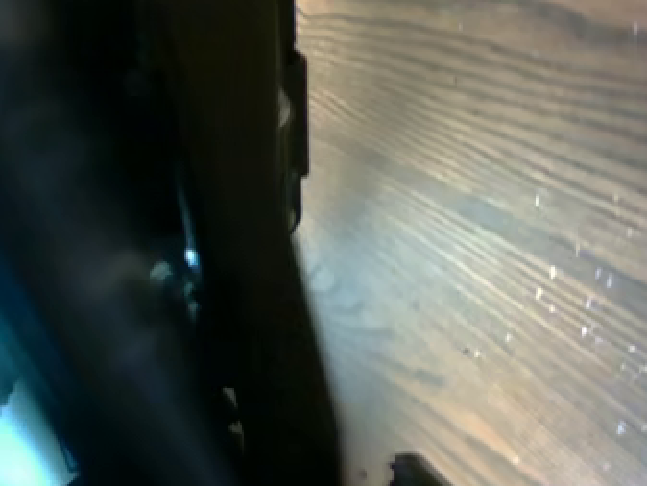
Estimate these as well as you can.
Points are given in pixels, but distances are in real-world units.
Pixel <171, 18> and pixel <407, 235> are 21 cm apart.
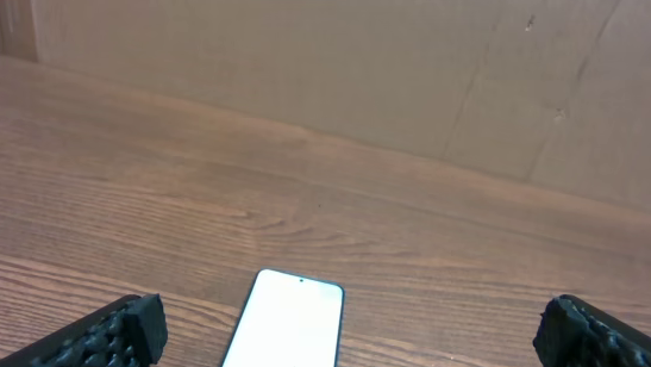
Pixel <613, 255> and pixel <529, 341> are 25 cm apart.
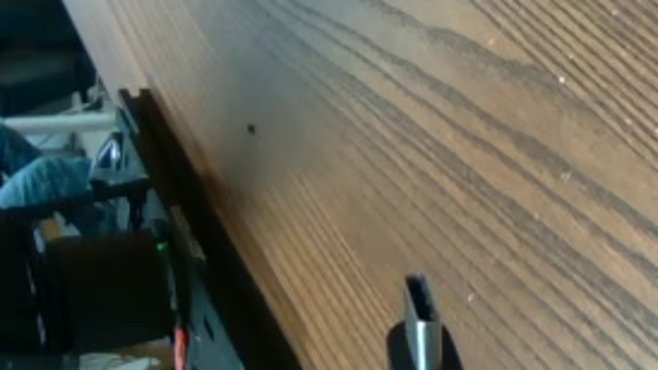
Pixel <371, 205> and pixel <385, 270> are 3 cm apart.
